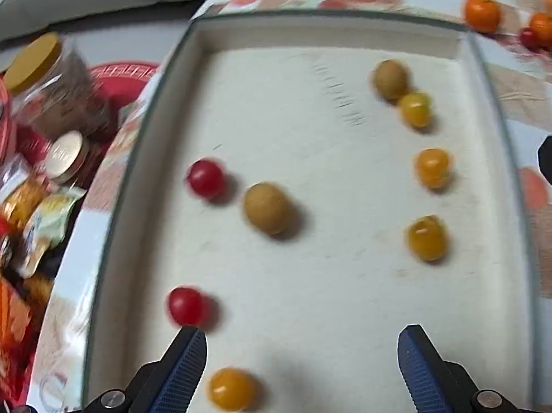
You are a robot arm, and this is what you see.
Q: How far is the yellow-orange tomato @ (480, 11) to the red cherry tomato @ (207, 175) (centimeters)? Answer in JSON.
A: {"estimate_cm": 26.6}
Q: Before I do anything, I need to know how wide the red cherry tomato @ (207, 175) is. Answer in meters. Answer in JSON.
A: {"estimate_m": 0.020}
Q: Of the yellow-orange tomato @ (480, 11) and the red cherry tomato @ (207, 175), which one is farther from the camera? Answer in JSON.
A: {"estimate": "yellow-orange tomato"}
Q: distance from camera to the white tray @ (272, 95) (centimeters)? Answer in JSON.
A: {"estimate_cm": 21.8}
